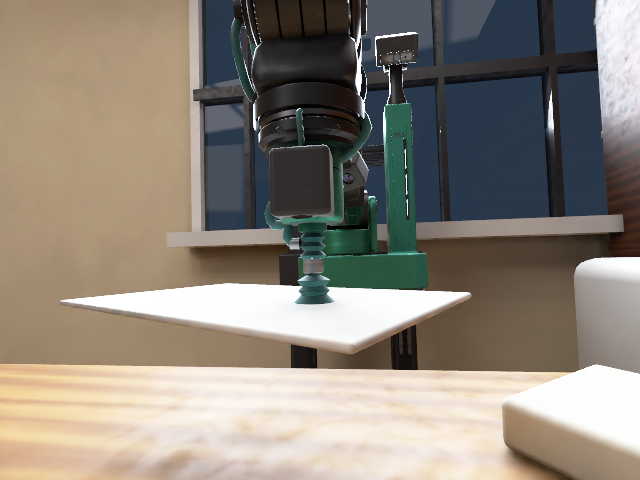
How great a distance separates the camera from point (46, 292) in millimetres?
1698

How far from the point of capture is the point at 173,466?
0.232 meters

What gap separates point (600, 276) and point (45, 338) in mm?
2220

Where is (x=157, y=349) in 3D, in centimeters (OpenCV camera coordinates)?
(-75.4, 50.8, 160.9)

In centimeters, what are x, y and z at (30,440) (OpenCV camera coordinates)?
(-22.7, 15.7, 27.1)

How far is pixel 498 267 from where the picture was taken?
142.3 cm

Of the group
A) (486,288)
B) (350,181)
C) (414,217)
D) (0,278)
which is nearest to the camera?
(350,181)

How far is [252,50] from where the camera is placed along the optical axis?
0.834ft

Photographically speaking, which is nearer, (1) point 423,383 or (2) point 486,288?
(1) point 423,383

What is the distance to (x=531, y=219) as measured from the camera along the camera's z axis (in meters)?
1.249

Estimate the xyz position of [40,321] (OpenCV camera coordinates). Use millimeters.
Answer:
(-1368, 399, 1697)

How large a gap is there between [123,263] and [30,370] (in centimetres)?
132.6

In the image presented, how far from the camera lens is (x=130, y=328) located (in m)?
1.631

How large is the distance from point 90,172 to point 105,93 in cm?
39.4

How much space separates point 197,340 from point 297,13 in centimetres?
160.4

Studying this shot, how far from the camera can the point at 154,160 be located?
1.649 metres

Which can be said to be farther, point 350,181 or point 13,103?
point 13,103

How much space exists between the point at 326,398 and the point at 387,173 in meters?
0.832

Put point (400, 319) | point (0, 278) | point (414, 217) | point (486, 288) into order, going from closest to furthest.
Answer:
point (400, 319) < point (414, 217) < point (486, 288) < point (0, 278)

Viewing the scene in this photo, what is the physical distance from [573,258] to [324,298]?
5.098ft

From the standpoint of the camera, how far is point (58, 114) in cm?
172.9

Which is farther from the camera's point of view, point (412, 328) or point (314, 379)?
point (412, 328)

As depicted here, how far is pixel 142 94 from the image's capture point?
1671 mm
